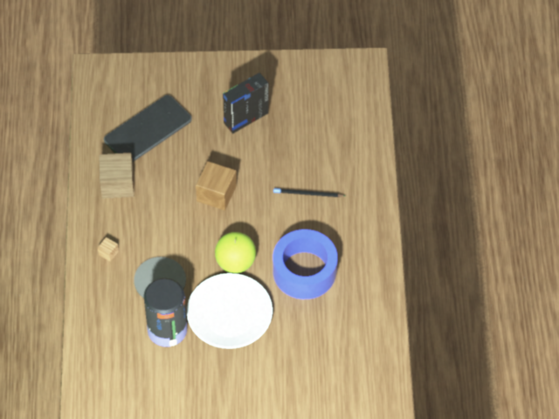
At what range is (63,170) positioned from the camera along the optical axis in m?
4.069

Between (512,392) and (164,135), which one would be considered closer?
(164,135)

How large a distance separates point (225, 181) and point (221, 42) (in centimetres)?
105.6

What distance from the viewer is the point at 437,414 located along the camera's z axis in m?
3.768

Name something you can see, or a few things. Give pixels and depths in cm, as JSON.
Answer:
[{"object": "can", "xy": [165, 312], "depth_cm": 303.7}, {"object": "box", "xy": [245, 103], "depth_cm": 331.2}]

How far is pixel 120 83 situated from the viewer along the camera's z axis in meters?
3.422

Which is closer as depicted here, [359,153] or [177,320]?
[177,320]

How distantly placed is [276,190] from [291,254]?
0.130m

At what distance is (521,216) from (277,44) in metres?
0.688

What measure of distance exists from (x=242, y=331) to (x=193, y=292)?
0.105 meters

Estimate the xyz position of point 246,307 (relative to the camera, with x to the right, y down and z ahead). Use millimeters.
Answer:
(-55, 165, 3174)

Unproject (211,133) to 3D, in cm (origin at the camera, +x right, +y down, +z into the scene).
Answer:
(-12.0, -13.6, 336.5)

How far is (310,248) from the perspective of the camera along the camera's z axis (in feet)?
10.572

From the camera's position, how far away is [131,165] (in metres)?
3.262

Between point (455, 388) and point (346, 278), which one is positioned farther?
point (455, 388)

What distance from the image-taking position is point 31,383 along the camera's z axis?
3.799 m

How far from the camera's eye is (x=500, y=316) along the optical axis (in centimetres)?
388.5

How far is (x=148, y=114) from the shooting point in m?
3.376
